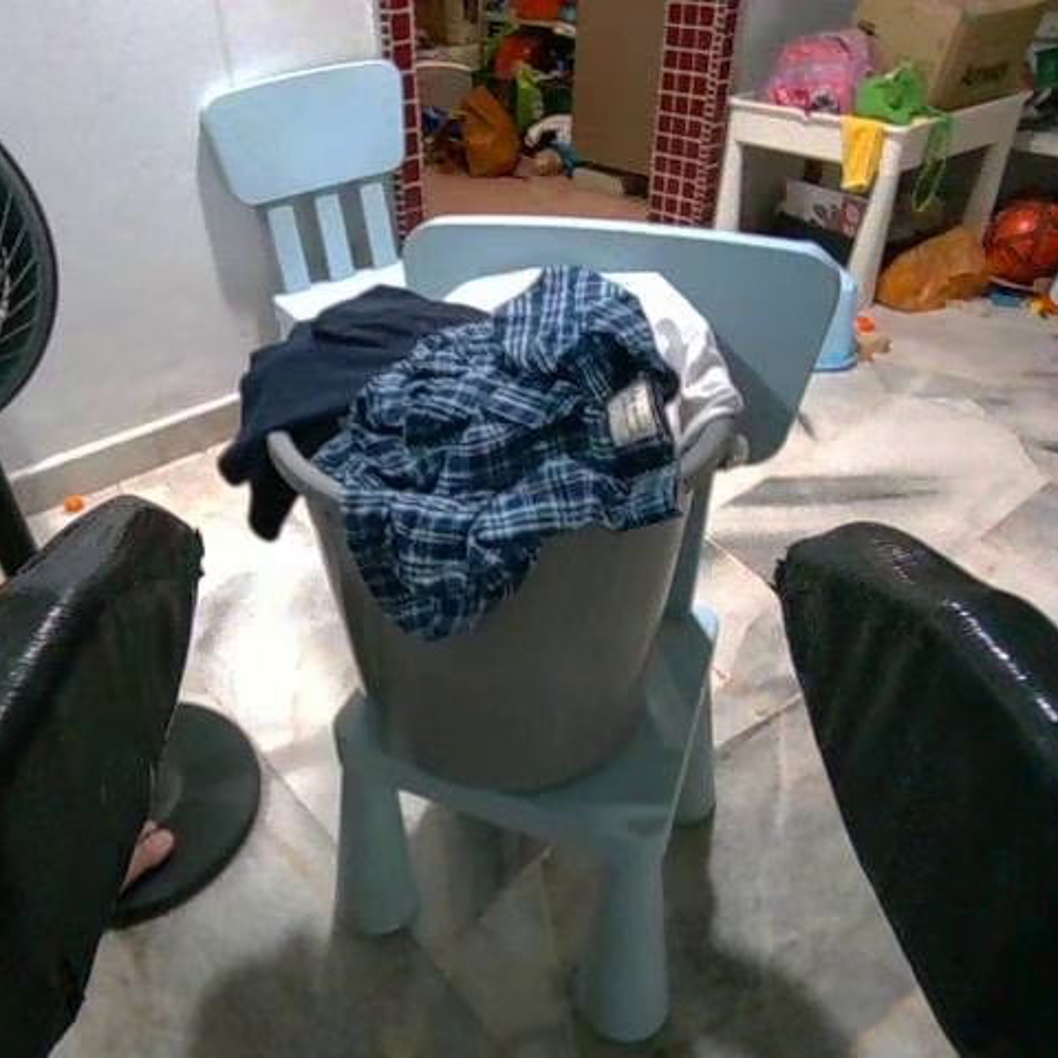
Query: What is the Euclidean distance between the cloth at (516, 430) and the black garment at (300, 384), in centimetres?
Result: 18.3
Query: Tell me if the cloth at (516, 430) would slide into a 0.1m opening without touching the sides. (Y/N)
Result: N
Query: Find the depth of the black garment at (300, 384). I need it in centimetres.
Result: 63.5
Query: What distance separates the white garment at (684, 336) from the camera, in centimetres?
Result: 64.6
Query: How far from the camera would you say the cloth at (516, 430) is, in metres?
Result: 0.527
